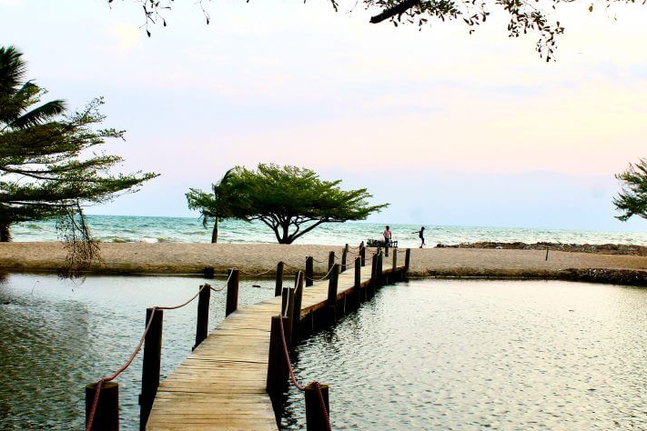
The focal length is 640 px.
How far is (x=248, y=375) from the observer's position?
8.76 metres

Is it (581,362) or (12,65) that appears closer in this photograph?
(581,362)

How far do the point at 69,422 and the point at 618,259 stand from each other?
35.9m

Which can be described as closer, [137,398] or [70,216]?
[137,398]

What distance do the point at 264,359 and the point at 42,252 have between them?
24.5 meters

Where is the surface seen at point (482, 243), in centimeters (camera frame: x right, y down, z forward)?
(1298, 228, 5342)

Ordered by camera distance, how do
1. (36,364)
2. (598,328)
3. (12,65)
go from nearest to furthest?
(36,364)
(598,328)
(12,65)

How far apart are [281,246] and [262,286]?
12.9 meters

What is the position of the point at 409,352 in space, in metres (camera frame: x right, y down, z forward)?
(1.76, 2.83, 13.40)

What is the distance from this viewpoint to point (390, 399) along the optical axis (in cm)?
973

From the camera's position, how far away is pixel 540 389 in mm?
10783

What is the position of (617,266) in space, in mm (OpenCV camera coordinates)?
(15359, 2702, 34579)

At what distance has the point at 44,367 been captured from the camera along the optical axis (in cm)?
1083

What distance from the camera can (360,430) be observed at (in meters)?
8.23

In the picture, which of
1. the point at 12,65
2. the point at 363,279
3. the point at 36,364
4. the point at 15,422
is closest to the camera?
the point at 15,422

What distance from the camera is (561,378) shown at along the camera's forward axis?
11.6 metres

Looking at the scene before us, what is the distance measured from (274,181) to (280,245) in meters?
5.92

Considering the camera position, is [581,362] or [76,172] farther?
[76,172]

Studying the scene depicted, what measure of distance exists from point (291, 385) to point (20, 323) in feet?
26.7

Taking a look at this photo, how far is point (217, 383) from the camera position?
822cm

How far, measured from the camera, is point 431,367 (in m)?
12.1

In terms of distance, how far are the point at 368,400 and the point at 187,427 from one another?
3848 millimetres

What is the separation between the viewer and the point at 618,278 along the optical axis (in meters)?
30.8
